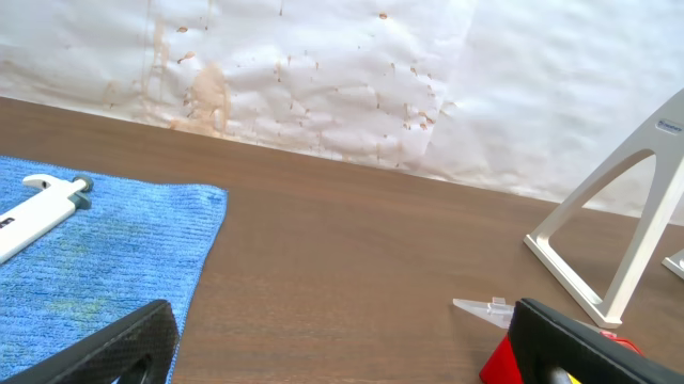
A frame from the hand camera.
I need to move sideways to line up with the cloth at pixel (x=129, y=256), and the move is 8 inches left.
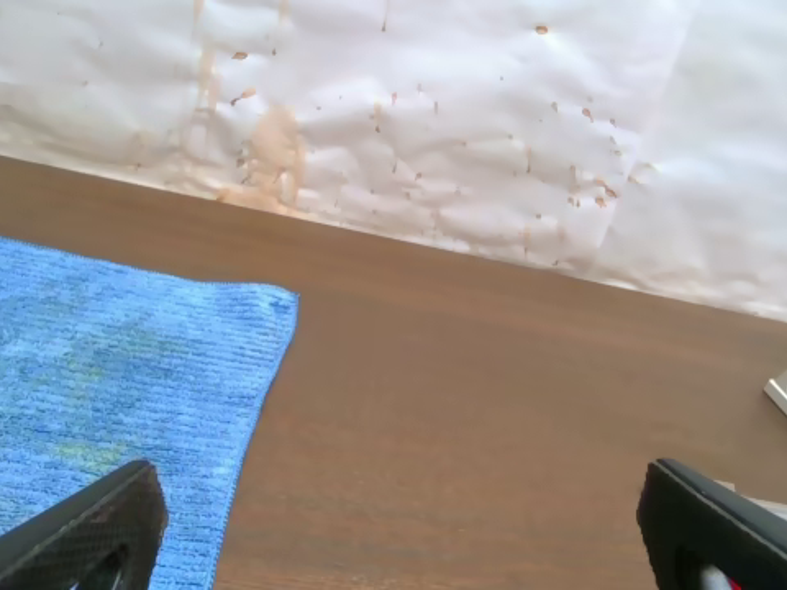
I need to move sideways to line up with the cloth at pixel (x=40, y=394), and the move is 8 inches left.
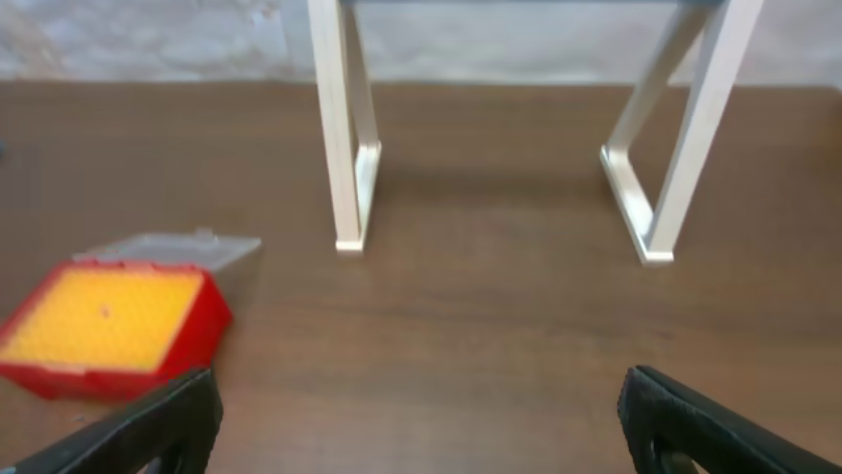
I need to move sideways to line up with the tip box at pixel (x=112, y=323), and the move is 8 inches left.
